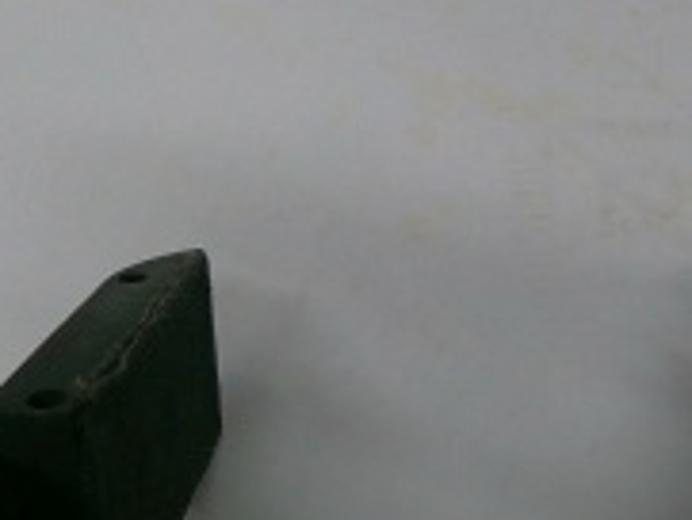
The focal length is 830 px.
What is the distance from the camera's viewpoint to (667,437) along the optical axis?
105mm

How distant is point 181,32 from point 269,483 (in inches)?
3.09

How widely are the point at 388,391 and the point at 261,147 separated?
4.5 centimetres

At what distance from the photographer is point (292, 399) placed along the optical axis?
11.1cm

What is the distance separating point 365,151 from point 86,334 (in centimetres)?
6.4

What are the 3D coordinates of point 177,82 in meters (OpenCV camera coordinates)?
(-0.027, -0.029, 0.138)

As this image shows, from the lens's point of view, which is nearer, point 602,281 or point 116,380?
point 116,380

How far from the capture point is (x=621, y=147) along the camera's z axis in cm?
12.7

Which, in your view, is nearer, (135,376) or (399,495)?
(135,376)

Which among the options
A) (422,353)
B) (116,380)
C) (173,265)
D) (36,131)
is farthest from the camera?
(36,131)

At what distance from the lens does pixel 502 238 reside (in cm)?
12.1

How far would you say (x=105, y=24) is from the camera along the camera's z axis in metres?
0.145

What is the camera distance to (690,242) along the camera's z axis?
11.9cm

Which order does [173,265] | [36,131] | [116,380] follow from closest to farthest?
[116,380]
[173,265]
[36,131]

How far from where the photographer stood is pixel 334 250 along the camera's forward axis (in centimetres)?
12.1

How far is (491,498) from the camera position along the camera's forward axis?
10.3 cm

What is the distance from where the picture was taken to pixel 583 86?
0.134 meters

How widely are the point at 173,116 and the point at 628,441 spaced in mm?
84

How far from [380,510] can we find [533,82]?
0.073m

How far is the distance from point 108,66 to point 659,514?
10.8cm

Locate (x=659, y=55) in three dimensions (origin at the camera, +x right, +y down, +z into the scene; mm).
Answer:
(53, -34, 136)

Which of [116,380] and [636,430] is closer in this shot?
[116,380]

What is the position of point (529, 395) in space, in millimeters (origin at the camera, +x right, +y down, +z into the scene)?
(25, 18, 109)
